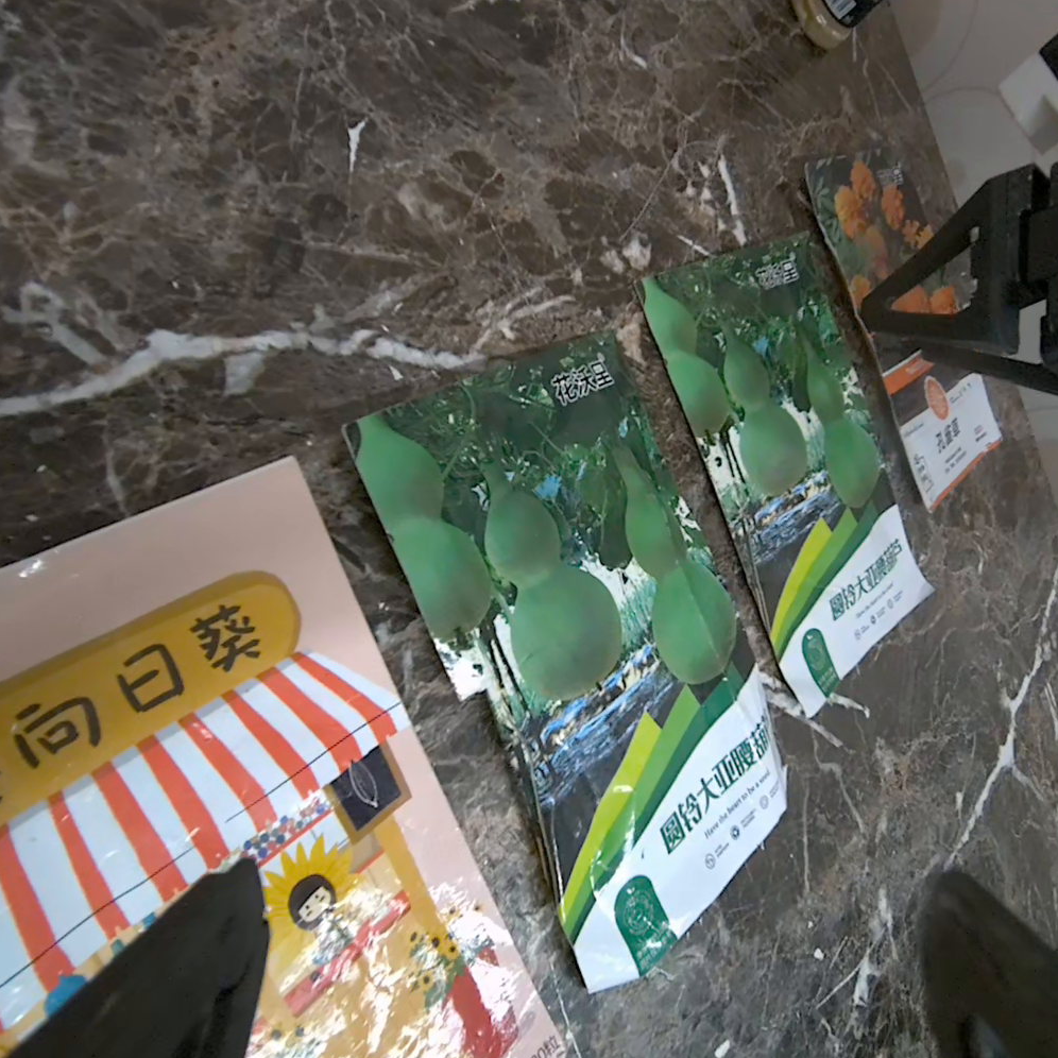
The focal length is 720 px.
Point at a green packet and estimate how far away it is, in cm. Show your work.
Position in the image: (553, 559)
Opposite edges: (474, 377), (709, 904)
Apparent size = sqrt((709 - 474)**2 + (904 - 377)**2) = 577 px
Actual size ~ 17.4 cm
Distance = focal length * actual size / apparent size = 720 * 17.4 / 577 = 21.7 cm
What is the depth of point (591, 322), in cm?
25.6
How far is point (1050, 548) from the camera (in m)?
0.457
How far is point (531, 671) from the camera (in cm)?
20.9
